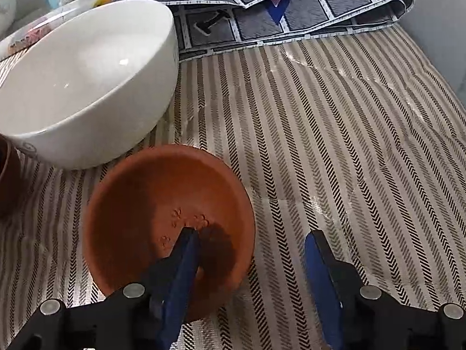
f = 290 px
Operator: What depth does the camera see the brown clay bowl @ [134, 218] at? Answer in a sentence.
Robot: By my estimate, the brown clay bowl @ [134, 218] is 12.3 cm from the camera.
